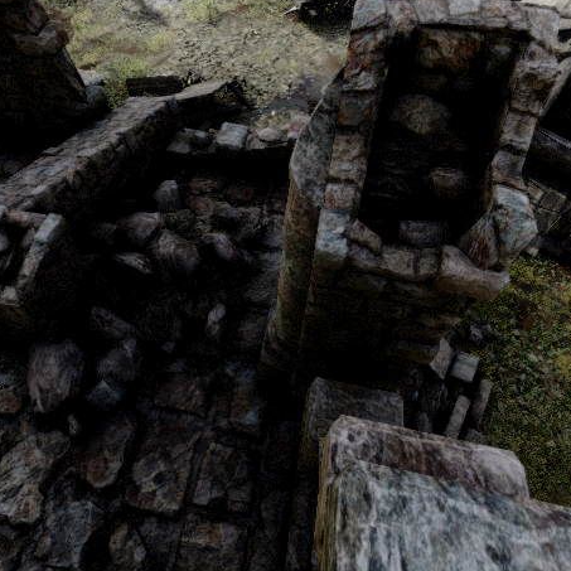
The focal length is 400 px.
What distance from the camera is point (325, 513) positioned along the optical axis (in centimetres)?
176

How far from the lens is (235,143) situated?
338 inches

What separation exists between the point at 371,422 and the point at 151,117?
864 centimetres

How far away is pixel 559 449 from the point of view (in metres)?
7.21

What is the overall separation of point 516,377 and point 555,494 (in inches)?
79.7

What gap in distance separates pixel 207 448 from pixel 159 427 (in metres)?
0.81

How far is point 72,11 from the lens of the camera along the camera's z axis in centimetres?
1615

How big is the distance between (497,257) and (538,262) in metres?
8.84

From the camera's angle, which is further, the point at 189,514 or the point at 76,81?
the point at 76,81

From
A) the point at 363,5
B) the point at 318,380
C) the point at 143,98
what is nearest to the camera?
the point at 363,5

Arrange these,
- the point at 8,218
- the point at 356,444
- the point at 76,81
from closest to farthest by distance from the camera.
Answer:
the point at 356,444 → the point at 8,218 → the point at 76,81

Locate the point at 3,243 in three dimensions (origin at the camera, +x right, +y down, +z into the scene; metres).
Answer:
(-4.06, -0.62, 5.67)

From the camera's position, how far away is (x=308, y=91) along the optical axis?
45.8ft

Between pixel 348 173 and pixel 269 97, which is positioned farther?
pixel 269 97

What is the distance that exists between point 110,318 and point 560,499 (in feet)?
25.4

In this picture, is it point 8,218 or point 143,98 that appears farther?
point 143,98

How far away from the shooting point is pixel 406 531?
1.40 metres

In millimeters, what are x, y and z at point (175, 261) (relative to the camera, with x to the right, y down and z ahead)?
(-1972, -457, 7162)

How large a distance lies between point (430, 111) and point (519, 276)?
8115mm

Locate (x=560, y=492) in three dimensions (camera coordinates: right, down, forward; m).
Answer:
(4.36, 3.24, 6.84)

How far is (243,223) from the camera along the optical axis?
8.44 m

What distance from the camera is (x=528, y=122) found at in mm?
2633

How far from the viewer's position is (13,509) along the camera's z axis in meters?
5.76
